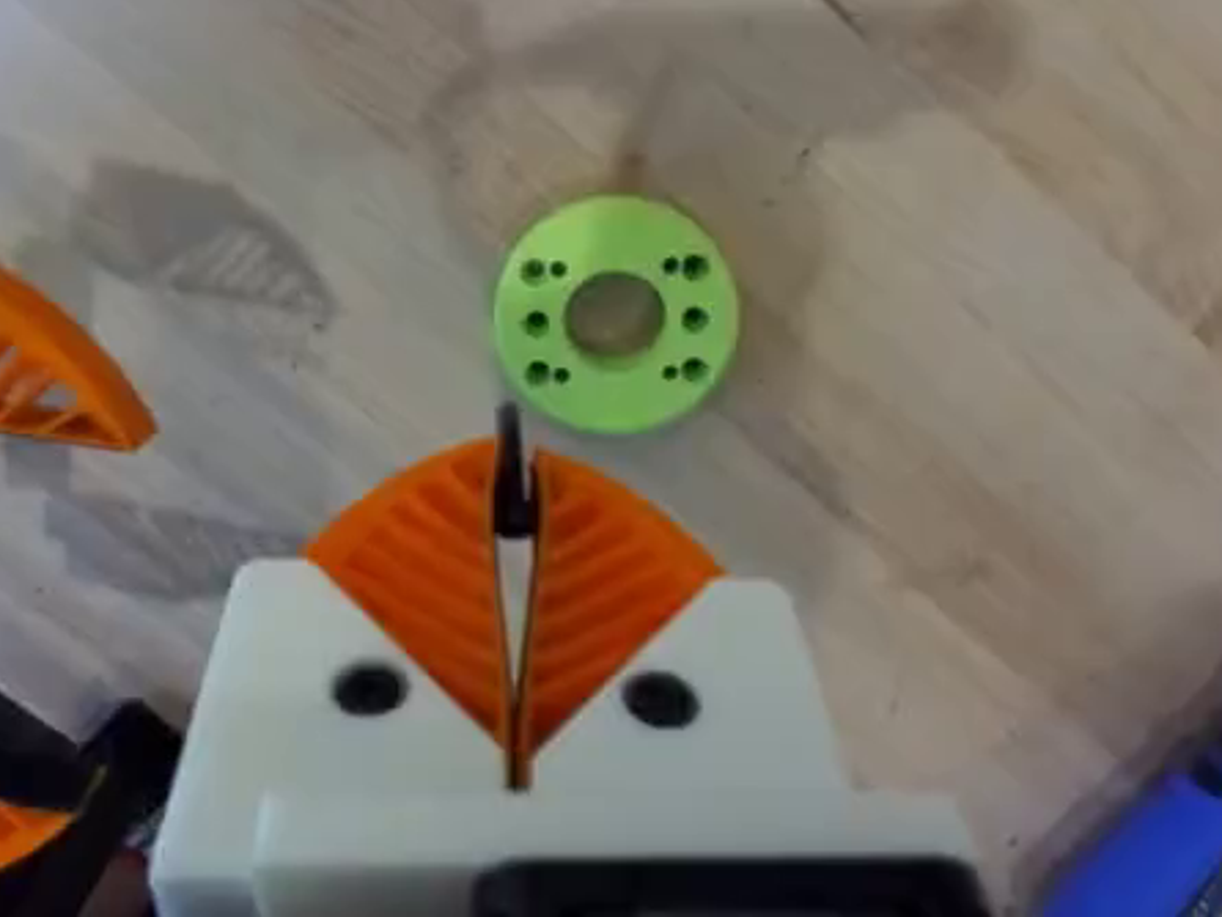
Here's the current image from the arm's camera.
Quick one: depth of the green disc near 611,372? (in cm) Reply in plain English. The depth of the green disc near 611,372 is 37.6 centimeters.
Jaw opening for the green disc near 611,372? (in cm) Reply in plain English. Measured across, the green disc near 611,372 comes to 8.8 centimeters.
